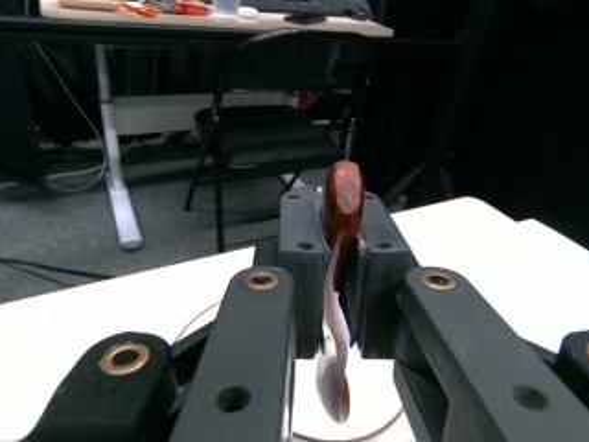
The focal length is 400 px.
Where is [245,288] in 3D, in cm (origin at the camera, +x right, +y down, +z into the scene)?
(-0.9, 1.2, 7.3)

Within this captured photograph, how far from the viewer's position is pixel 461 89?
1.249 meters

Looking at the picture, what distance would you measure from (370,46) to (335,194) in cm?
106.4

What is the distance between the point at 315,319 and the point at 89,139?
198.5 centimetres

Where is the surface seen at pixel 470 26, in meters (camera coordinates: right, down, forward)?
(0.524, -0.579, 1.174)

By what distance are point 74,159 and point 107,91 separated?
1.872 ft

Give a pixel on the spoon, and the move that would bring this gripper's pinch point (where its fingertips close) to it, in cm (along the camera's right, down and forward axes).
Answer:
(343,196), offset (0.0, -0.8, -2.1)

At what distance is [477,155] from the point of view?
1315mm

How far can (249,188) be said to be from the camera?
5.655 feet

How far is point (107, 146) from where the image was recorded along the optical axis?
1459 millimetres

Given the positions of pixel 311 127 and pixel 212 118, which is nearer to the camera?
pixel 212 118

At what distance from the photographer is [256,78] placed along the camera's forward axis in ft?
3.295

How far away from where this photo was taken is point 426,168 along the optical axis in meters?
1.441

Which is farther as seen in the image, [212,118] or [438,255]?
[212,118]

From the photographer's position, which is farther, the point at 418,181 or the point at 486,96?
the point at 418,181

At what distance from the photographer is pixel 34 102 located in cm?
163.0

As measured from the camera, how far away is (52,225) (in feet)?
4.572

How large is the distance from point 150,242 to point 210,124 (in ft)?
1.718
